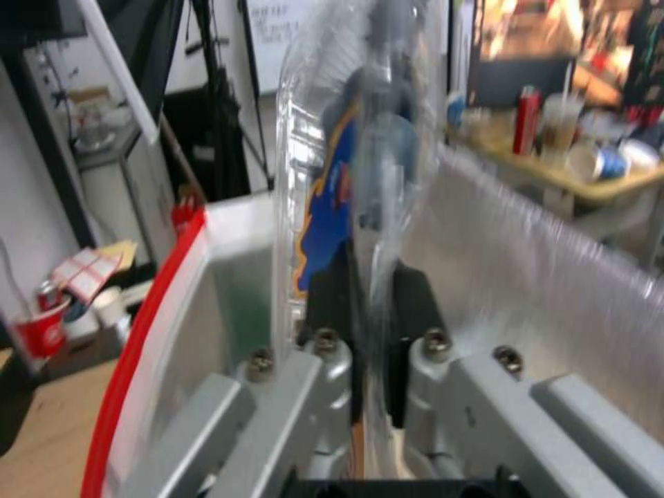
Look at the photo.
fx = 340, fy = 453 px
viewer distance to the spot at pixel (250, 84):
2.259 m
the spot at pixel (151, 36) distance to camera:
0.943 m
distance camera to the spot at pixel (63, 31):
0.963 m
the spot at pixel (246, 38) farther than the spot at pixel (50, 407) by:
1.529 m
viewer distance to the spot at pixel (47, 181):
1.029 m
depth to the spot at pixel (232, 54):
2.173 m
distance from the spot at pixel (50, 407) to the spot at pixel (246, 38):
1.932 m
